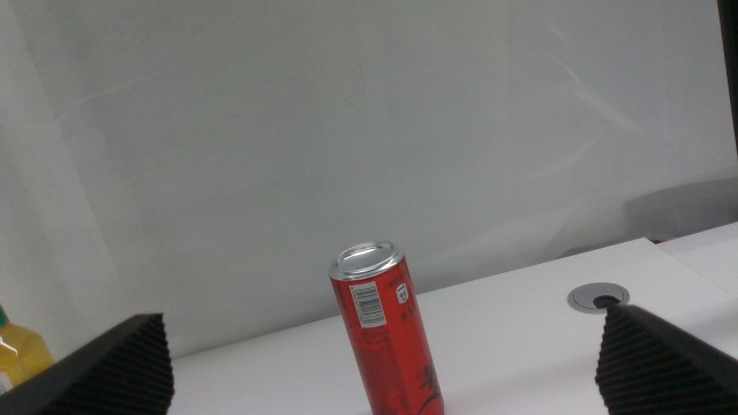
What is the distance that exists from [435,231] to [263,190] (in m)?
0.204

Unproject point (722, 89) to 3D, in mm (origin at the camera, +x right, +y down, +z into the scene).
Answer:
(423, -142, 610)

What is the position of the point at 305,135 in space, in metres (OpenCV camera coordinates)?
(-0.060, -0.081, 0.564)

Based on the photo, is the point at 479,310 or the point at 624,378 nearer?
the point at 624,378

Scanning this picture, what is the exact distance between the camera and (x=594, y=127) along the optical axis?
60.2 centimetres

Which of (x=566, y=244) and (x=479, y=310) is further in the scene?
(x=566, y=244)

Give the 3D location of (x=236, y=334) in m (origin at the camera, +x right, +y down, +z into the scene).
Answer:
(-0.147, 0.148, 0.620)

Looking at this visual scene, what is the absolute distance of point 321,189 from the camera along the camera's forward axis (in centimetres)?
58.3

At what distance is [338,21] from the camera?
535 millimetres

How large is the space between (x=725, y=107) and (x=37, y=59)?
757 mm

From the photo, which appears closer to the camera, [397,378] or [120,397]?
[120,397]

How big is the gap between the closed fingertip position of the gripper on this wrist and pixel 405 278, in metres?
0.234

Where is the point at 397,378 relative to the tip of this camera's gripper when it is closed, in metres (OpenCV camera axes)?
(0.018, 0.083, 0.239)

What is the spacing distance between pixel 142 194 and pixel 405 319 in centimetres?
35.1

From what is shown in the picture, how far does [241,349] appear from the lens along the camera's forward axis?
588mm

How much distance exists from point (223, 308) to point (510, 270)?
347mm

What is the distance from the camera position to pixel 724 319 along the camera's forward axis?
0.422 metres

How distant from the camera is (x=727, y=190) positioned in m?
0.641

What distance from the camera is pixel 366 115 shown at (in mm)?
565

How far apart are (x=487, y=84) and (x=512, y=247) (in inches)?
7.72

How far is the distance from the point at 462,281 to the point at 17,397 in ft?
1.913

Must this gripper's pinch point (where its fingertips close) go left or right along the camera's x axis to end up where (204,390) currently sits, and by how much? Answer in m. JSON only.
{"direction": "left", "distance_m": 0.165}

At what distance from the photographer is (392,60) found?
0.552 meters

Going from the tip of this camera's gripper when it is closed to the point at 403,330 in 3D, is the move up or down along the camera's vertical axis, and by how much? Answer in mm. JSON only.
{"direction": "down", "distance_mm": 48}

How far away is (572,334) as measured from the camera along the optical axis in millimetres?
455

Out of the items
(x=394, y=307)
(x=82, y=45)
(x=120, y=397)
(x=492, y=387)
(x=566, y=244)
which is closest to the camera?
(x=120, y=397)

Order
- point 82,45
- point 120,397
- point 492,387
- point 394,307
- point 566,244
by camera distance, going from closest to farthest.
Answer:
point 120,397, point 394,307, point 492,387, point 82,45, point 566,244
